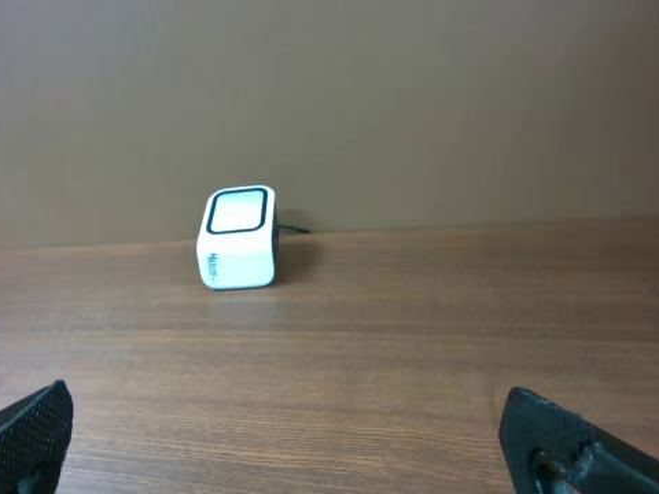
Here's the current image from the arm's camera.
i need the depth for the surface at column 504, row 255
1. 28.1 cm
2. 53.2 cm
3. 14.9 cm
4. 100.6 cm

2. 53.2 cm

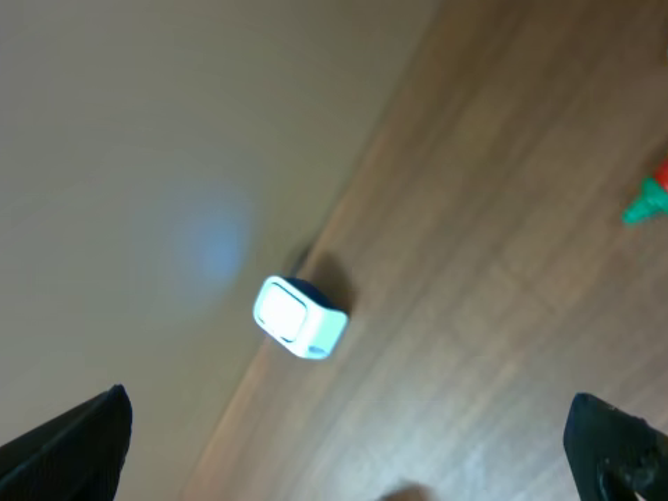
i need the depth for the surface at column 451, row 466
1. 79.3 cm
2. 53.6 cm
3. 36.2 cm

2. 53.6 cm

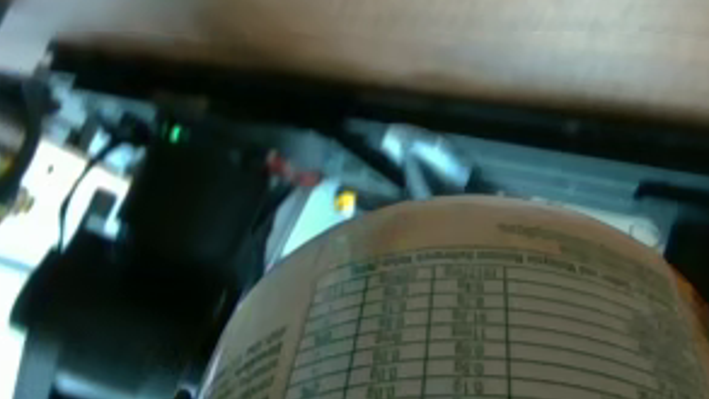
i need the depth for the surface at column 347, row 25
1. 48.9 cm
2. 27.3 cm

2. 27.3 cm

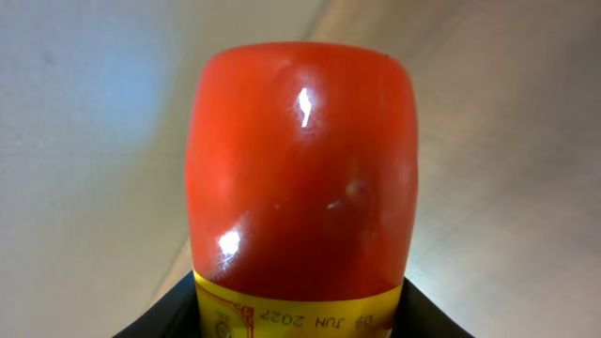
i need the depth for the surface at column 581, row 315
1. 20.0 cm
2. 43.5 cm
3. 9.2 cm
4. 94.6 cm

1. 20.0 cm

